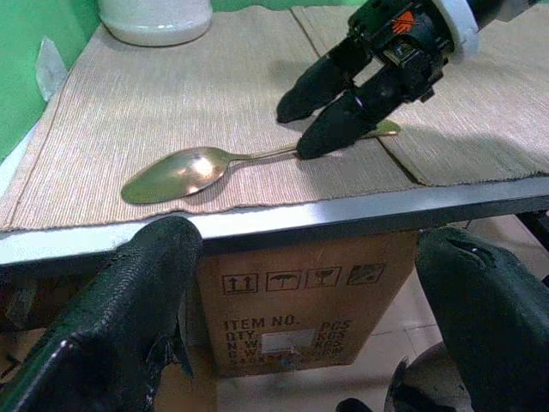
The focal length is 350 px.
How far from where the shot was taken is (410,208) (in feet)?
0.693

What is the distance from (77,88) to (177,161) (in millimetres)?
133

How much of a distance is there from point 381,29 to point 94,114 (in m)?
0.206

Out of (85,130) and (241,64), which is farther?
(241,64)

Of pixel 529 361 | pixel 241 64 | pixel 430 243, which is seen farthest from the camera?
pixel 241 64

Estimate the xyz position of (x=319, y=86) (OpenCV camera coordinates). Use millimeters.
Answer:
(31, -86, 250)

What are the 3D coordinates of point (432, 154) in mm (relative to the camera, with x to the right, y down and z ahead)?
(111, -37, 246)

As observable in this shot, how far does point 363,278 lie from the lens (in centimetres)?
49.2

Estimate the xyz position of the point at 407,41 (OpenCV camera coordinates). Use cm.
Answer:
(7.0, -8.8, 18.5)

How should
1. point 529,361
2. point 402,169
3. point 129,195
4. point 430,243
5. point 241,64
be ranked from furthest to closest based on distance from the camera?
1. point 241,64
2. point 402,169
3. point 129,195
4. point 430,243
5. point 529,361

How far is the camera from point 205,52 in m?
0.337

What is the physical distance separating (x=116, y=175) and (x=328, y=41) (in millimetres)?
267

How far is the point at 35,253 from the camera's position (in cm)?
17.7

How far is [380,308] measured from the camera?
0.584 m

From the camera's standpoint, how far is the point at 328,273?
1.534 feet

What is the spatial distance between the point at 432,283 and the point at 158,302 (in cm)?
6.8

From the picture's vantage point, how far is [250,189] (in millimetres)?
215

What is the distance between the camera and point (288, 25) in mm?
391

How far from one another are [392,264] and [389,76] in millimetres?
330

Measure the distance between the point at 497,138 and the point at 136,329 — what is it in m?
0.289

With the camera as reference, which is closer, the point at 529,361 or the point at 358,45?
the point at 529,361

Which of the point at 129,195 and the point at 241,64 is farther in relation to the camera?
the point at 241,64

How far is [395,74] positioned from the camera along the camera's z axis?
19.5cm
